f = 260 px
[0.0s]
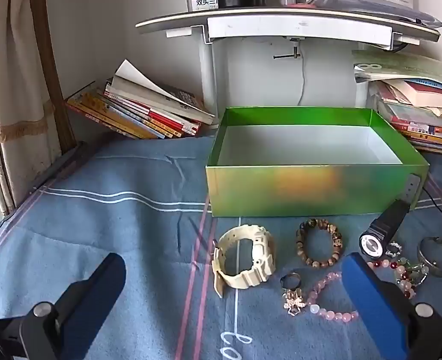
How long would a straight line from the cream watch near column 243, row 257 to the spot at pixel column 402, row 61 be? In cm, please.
Roughly 42.6 cm.
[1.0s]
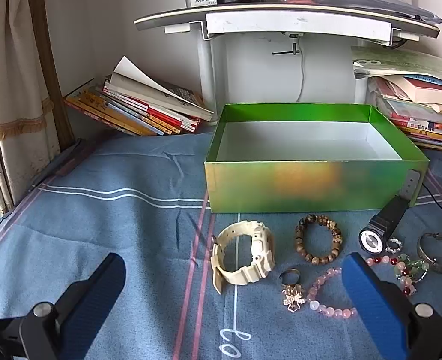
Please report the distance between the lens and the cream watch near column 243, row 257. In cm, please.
Estimated at 26.1 cm.
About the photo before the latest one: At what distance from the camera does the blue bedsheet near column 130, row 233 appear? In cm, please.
Estimated at 30.2 cm.
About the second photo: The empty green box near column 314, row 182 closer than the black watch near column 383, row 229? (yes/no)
No
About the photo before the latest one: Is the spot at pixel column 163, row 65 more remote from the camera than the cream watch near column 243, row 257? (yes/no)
Yes
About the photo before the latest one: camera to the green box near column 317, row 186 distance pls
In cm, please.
About 27.9 cm.
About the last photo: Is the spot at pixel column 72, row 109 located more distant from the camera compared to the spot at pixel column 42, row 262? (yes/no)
Yes
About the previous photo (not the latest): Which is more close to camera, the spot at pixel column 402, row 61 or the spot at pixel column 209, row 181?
The spot at pixel column 209, row 181, by the look of it.
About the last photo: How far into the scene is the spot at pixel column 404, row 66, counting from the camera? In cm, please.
Close to 30.8 cm.
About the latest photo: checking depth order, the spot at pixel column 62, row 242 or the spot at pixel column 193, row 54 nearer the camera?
The spot at pixel column 62, row 242 is closer.
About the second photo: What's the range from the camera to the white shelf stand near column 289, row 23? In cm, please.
Looks like 27.3 cm.
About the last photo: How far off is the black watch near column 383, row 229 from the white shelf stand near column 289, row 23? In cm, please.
I get 25.6 cm.
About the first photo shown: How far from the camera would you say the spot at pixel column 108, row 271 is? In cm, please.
Roughly 8.9 cm.
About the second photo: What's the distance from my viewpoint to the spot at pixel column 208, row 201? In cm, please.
Approximately 34.0 cm.
